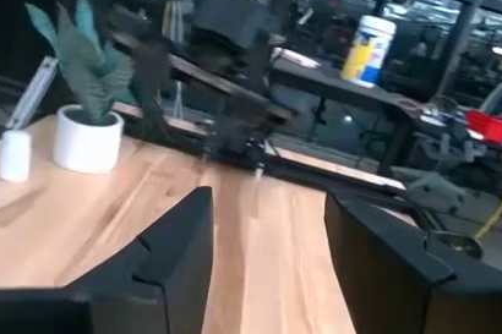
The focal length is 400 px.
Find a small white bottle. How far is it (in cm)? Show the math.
Position in the image: (16, 138)
Opposite edges: (13, 181), (17, 130)
Apparent size = √((17 - 13)² + (181 - 130)²) = 51 px
Actual size ≈ 6.8 cm
Distance = focal length × actual size / apparent size = 400 × 6.8 / 51 = 53.3 cm
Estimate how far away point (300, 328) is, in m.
0.406
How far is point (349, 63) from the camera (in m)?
1.285
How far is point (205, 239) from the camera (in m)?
0.088
